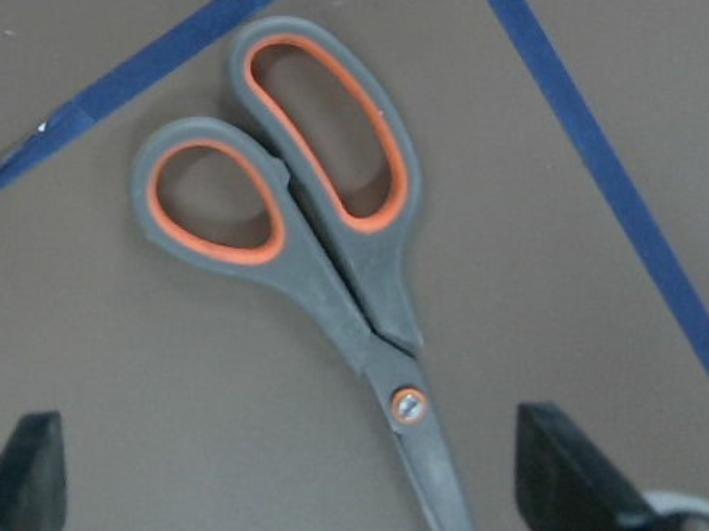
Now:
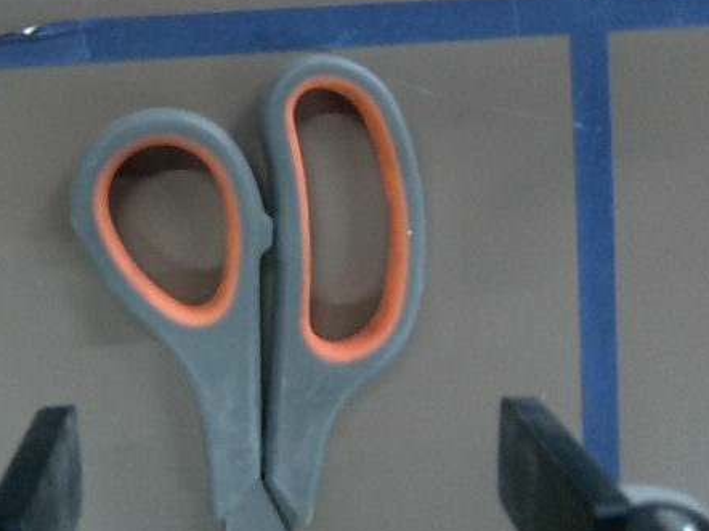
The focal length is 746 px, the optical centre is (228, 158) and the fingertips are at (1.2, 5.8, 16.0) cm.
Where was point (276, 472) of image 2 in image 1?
[381, 323]
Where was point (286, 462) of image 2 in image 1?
[384, 313]
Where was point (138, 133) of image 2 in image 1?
[156, 154]
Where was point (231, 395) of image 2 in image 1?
[320, 290]
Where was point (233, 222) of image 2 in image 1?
[254, 176]
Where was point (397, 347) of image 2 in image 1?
[416, 195]
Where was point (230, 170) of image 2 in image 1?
[232, 144]
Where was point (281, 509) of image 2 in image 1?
[399, 345]
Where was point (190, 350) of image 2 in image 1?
[274, 276]
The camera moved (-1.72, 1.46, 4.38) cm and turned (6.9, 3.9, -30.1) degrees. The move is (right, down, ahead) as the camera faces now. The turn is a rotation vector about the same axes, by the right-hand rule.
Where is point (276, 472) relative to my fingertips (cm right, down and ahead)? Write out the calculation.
Match in image 1: (381, 323)
Lens distortion: small
Corrected for the turn = (381, 323) rotated by (-6.9, -3.9, 30.1) degrees = (206, 459)
Parallax in x = 206 - 276 = -70 px
Pixels from centre = 206 - 228 = -22 px
Depth = (focal length * move right - pixels from centre * move ahead) / parallax = (746 * (-1.72) - (-22) * 4.38) / (-70) = (-1283.12 - (-96.36)) / (-70) = -1186.76 / (-70) = 17.0 cm
Right of the camera = (x - centre x) * depth / focal length = (276 - 228) * 17.0 / 746 = 1.1 cm
Down from the camera = (y - centre y) * depth / focal length = (472 - 158) * 17.0 / 746 = 7.2 cm
From the fingertips = (right, down, depth) - fingertips = (1.1, 7.2, 17.0) - (1.2, 5.8, 16.0) = (-0.1, 1.4, 1.0) cm
Between the fingers? maybe
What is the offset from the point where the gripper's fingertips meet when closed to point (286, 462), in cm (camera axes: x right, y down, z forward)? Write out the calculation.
Match in image 1: (384, 313)
Lens distortion: small
Corrected for the turn = (384, 313) rotated by (-6.9, -3.9, 30.1) degrees = (214, 451)
Parallax in x = 214 - 286 = -72 px
Pixels from centre = 214 - 228 = -14 px
Depth = (focal length * move right - pixels from centre * move ahead) / parallax = (746 * (-1.72) - (-14) * 4.38) / (-72) = (-1283.12 - (-61.32)) / (-72) = -1221.8 / (-72) = 17.0 cm
Right of the camera = (x - centre x) * depth / focal length = (286 - 228) * 17.0 / 746 = 1.3 cm
Down from the camera = (y - centre y) * depth / focal length = (462 - 158) * 17.0 / 746 = 6.9 cm
From the fingertips = (right, down, depth) - fingertips = (1.3, 6.9, 17.0) - (1.2, 5.8, 16.0) = (0.1, 1.1, 1.0) cm
Between the fingers? maybe
